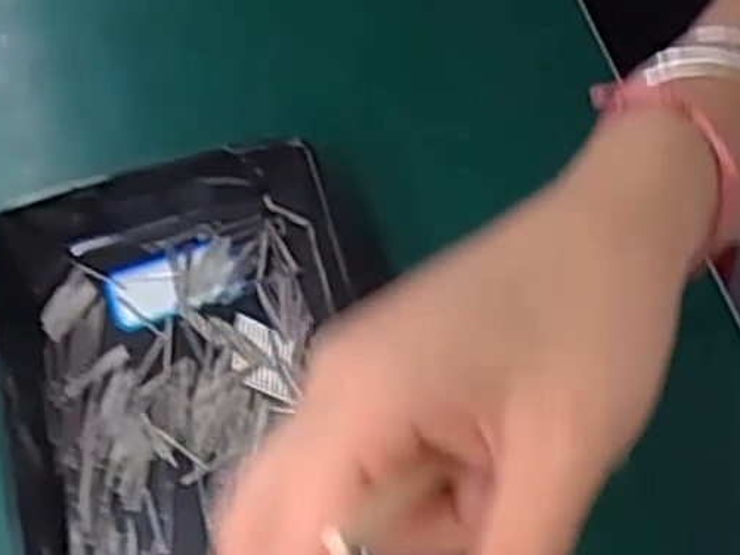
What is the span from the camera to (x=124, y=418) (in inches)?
14.64

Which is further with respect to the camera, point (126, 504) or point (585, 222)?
point (126, 504)

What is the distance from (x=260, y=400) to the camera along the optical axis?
371mm

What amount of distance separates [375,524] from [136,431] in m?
0.189

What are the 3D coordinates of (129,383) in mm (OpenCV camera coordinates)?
(-84, 38, 379)

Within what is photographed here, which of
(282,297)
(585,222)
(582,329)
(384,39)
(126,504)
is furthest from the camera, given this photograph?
(384,39)

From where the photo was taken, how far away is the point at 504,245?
0.223 metres

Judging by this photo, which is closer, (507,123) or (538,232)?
(538,232)

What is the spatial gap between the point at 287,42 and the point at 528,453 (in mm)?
491

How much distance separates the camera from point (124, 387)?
0.378 meters

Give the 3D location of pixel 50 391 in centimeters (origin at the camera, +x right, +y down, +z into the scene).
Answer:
(-11.0, 4.1, 37.9)

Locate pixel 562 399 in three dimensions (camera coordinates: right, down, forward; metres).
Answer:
(0.038, 0.024, 0.199)

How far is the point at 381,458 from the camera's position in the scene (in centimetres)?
19.8

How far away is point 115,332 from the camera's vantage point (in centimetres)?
39.1

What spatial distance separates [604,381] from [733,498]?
16.3 centimetres

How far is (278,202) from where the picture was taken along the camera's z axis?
1.333 feet

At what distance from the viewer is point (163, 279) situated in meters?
0.399

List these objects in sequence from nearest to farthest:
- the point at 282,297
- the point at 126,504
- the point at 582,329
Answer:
the point at 582,329, the point at 126,504, the point at 282,297

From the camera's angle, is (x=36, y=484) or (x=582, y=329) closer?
(x=582, y=329)

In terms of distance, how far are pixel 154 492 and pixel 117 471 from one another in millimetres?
15

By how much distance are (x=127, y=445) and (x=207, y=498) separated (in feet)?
0.111

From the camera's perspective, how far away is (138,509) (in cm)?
35.6

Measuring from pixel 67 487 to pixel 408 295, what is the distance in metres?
0.193
